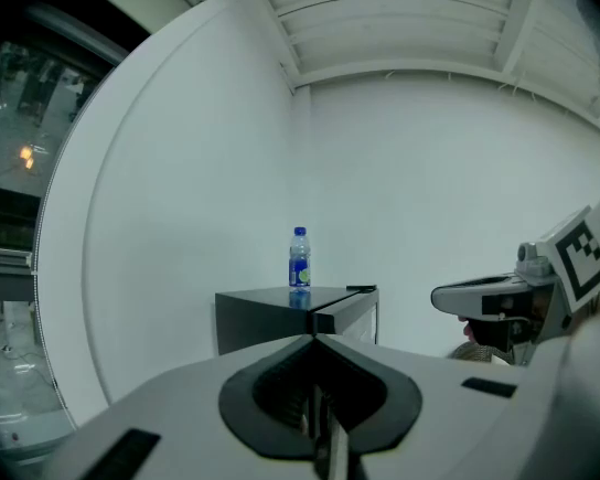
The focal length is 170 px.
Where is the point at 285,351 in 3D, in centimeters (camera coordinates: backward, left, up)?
(-8.4, 0.9, -6.4)

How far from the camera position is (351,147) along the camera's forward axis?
3.436ft

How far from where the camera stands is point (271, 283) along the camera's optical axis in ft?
2.654

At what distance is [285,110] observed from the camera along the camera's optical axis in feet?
3.610

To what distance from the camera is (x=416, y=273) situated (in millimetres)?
786

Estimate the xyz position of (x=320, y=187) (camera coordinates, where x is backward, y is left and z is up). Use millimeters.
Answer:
(-1080, -133, 354)

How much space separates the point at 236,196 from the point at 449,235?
1106 mm

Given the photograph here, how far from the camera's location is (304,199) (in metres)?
1.044

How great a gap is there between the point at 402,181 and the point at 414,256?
46.3cm

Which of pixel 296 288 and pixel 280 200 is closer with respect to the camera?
pixel 296 288

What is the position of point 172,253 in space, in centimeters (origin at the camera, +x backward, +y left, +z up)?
(-39.2, 34.3, -3.2)

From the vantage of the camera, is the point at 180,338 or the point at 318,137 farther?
the point at 318,137

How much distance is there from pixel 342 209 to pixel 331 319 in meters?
0.850

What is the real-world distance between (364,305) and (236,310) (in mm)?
327

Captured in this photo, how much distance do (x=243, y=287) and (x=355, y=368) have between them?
626 mm

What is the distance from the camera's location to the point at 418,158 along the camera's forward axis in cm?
86.7

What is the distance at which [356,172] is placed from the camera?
100.5 centimetres

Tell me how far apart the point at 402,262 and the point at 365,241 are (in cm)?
24.0

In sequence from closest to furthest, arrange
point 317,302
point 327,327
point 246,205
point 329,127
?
point 327,327, point 317,302, point 246,205, point 329,127

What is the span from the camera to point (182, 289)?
0.402 m

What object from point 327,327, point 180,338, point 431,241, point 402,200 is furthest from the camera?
point 402,200

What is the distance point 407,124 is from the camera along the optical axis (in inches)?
36.38

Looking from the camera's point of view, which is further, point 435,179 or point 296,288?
point 435,179
